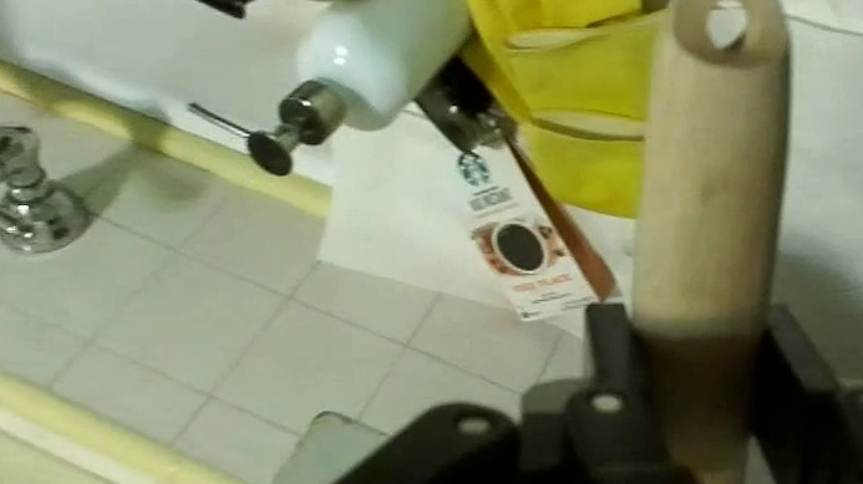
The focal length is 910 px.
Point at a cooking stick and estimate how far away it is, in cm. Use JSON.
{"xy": [719, 85], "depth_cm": 13.5}
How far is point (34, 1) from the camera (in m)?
0.847
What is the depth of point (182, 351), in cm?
71.0
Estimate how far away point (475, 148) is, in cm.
67.7
